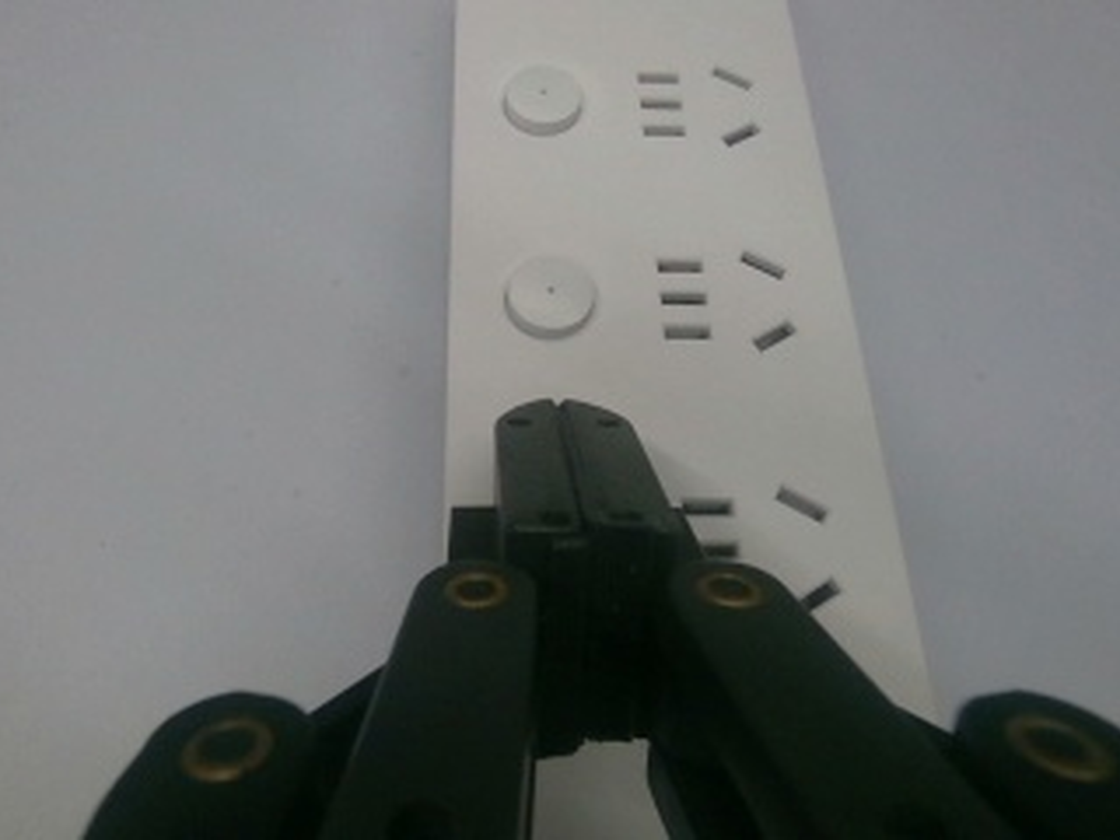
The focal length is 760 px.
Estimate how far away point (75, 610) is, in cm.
13.4
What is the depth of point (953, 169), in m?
0.18
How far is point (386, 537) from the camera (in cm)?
14.0
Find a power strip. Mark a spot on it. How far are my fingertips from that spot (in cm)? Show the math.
Where the fingertips would meet: pixel (535, 464), depth: about 11.2 cm
Power strip: pixel (649, 285), depth: about 12.6 cm
Forward = object depth - fingertip depth = 12.6 - 11.2 = 1.4 cm
Right of the fingertips: about 2.0 cm
Down from the fingertips: about -2.9 cm
Total distance = sqrt(forward^2 + right^2 + down^2) = sqrt(1.4^2 + 2.0^2 + (-2.9)^2) = 3.8 cm
